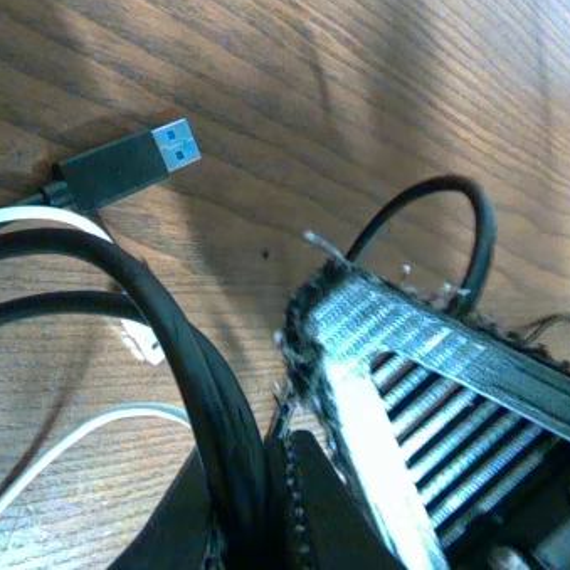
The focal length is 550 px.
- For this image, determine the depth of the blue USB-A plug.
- ~14.8cm
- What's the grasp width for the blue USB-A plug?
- ~1.5cm
